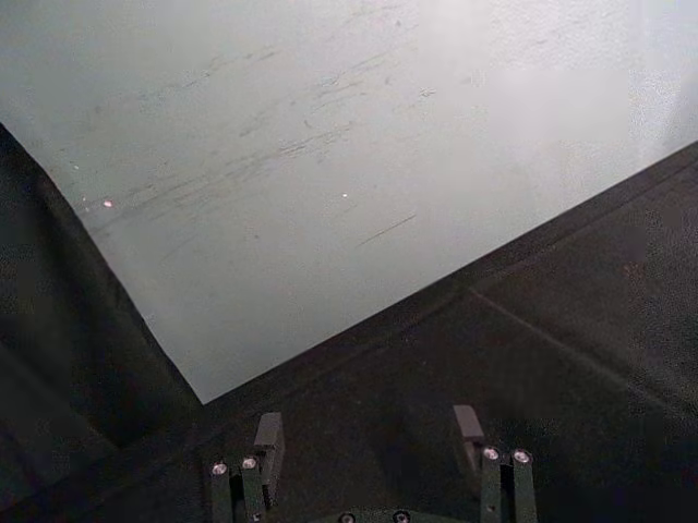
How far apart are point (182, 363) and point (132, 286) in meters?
0.153

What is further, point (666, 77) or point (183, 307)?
point (666, 77)

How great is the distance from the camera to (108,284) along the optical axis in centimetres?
55.8

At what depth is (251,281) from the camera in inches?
27.29

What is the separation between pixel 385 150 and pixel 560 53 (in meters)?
0.369

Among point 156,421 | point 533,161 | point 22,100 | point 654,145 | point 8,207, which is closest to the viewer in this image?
point 8,207

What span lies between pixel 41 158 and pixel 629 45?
994mm

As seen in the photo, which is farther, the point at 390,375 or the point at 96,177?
the point at 96,177

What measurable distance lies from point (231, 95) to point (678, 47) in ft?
2.833

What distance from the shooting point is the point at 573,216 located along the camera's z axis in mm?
458

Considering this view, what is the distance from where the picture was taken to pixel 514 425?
0.887 feet

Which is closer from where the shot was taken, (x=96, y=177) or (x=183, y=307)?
(x=96, y=177)

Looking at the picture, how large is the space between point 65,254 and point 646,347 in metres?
0.611

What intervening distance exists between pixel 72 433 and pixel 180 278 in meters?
0.242

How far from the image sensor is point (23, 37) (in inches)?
20.31

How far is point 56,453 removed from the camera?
0.525 metres

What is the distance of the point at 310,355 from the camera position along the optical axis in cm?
41.5

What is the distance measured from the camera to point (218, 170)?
0.629 meters

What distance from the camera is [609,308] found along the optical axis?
32.6cm

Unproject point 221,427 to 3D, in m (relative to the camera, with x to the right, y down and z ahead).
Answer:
(-0.111, 0.149, 0.369)

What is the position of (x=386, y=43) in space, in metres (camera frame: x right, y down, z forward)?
(0.055, -0.323, 0.652)

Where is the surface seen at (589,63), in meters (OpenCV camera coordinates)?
(0.437, -0.350, 0.780)

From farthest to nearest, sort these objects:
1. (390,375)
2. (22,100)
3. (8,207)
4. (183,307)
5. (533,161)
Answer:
(533,161)
(183,307)
(22,100)
(8,207)
(390,375)
